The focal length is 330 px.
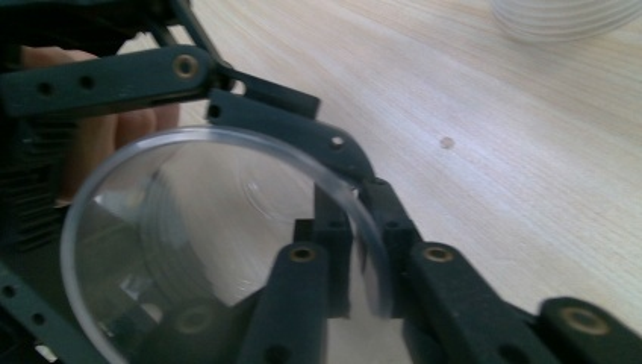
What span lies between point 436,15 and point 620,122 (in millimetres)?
106

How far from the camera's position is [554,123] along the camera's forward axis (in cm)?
13.8

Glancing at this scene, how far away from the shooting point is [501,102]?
15.2 centimetres

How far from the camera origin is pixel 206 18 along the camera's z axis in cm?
32.4

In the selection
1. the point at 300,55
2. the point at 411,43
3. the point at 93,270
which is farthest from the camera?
the point at 300,55

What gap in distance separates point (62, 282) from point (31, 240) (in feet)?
0.049

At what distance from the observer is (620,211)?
11.8cm

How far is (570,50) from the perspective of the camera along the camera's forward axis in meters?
0.145

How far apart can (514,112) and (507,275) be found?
72mm

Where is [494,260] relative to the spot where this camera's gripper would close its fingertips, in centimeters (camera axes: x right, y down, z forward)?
(6.1, 2.5, 2.0)

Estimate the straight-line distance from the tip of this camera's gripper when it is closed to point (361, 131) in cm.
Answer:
8.3

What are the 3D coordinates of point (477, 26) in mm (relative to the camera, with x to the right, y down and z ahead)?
(83, -81, 172)

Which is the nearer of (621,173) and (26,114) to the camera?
(26,114)

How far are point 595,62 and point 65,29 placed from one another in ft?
0.618

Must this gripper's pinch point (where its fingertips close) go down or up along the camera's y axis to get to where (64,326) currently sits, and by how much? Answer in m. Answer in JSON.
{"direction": "down", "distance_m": 0.025}

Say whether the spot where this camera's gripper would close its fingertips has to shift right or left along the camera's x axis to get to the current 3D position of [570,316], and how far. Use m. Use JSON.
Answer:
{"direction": "right", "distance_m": 0.031}

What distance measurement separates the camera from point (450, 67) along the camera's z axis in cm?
17.2

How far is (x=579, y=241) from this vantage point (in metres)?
0.121

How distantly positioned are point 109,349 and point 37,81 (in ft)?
0.199

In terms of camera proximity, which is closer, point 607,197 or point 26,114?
point 26,114

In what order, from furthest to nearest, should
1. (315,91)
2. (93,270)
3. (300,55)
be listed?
(300,55)
(315,91)
(93,270)

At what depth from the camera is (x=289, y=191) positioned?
0.192 metres

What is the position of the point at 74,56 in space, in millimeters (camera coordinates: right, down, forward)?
(-66, -34, 88)

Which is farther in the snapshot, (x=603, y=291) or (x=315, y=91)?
(x=315, y=91)

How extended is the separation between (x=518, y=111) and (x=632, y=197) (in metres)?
0.053

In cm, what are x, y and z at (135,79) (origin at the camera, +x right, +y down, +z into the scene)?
(-4.1, -2.3, 7.2)

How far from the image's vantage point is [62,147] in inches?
3.72
